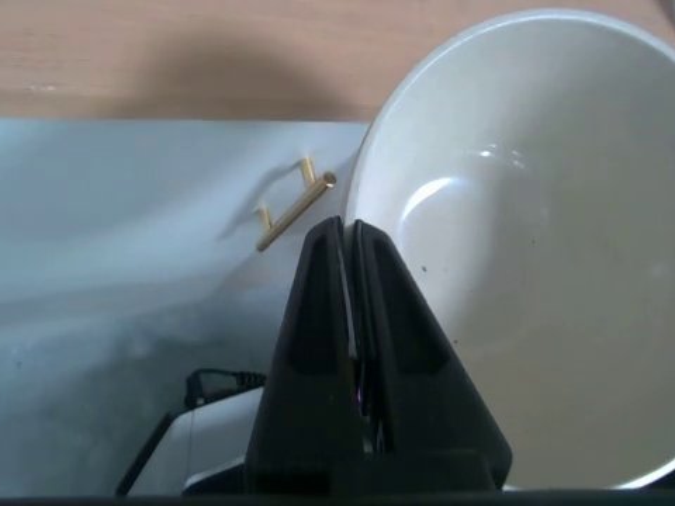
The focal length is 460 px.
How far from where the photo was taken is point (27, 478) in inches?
28.15

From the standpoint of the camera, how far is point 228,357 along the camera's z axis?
94.8 cm

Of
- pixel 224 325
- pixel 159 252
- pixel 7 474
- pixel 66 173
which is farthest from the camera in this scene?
pixel 224 325

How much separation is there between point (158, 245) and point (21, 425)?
549mm

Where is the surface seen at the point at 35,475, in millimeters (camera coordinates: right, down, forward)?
(-499, 369, 722)

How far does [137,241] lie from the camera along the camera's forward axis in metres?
0.409

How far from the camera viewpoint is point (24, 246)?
344 millimetres

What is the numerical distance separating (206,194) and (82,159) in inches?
4.36

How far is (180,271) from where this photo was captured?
56.5 cm

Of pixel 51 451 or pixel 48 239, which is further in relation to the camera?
pixel 51 451

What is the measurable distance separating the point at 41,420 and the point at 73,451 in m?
0.076

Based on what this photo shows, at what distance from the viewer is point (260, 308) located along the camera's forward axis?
3.346ft

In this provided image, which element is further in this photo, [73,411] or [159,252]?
[73,411]

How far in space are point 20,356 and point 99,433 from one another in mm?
192

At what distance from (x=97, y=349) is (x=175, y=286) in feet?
1.069

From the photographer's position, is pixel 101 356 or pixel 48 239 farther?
pixel 101 356

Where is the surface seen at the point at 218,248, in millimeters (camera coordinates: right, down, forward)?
(-134, -6, 509)

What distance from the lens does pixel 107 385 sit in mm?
816

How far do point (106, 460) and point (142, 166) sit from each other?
71.3 cm

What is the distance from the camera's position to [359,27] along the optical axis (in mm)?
266

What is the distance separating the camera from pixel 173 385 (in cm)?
87.6

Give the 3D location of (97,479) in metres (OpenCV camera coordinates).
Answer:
(-0.417, 0.395, 0.766)

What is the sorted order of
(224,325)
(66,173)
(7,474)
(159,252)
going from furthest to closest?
(224,325) > (7,474) > (159,252) > (66,173)
